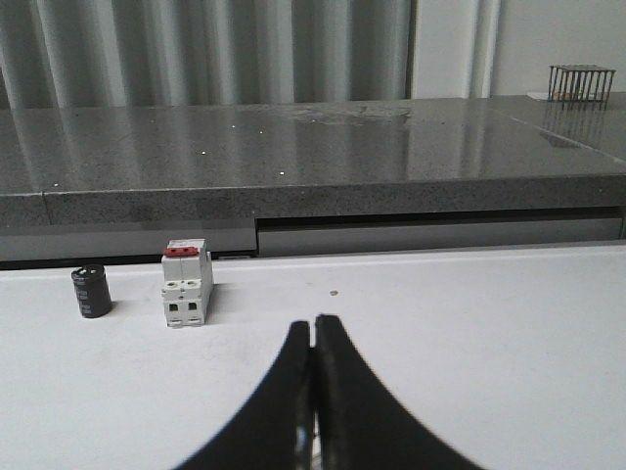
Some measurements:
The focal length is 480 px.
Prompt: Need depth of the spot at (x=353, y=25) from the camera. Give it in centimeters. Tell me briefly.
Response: 100.7 cm from the camera.

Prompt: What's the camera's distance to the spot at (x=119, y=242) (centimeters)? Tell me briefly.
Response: Maybe 57.2 cm.

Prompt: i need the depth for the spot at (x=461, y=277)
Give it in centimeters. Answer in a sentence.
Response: Its depth is about 54.1 cm.

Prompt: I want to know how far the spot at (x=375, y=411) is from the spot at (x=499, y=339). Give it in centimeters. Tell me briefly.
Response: About 40.5 cm apart.

